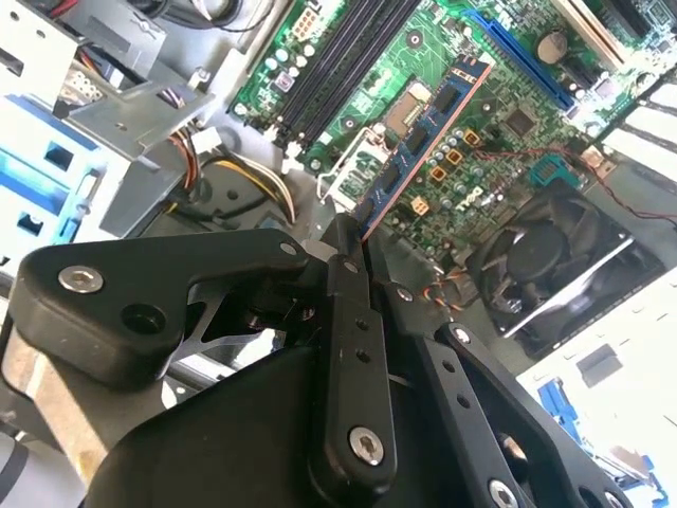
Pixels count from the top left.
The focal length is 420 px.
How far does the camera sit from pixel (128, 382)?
~6.7 cm
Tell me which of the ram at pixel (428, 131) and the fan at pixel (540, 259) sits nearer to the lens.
the ram
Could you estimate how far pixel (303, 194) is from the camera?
~36.6 cm
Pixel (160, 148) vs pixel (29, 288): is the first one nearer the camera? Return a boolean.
false
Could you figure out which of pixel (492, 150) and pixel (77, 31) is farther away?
pixel (492, 150)
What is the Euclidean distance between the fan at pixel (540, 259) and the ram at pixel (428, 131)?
~16.4 cm
